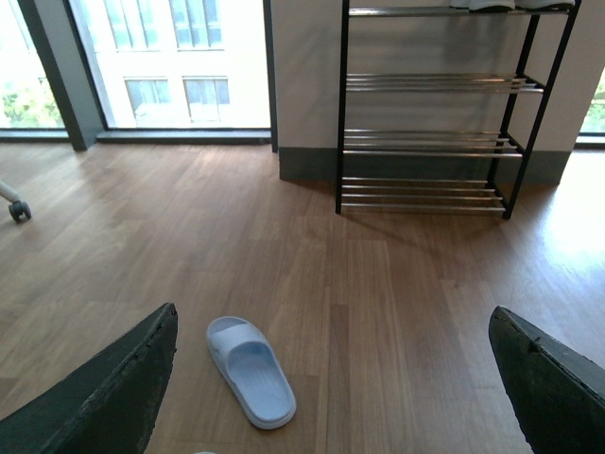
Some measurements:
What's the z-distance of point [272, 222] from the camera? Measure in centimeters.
110.5 cm
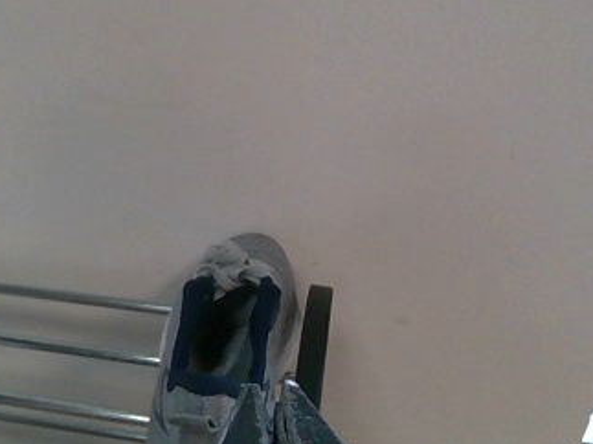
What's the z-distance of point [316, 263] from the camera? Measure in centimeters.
59.1 cm
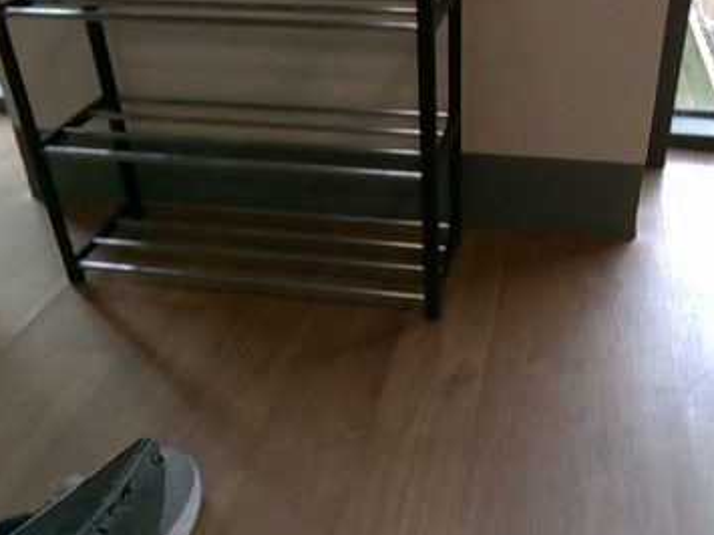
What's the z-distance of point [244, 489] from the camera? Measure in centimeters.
77.8 cm
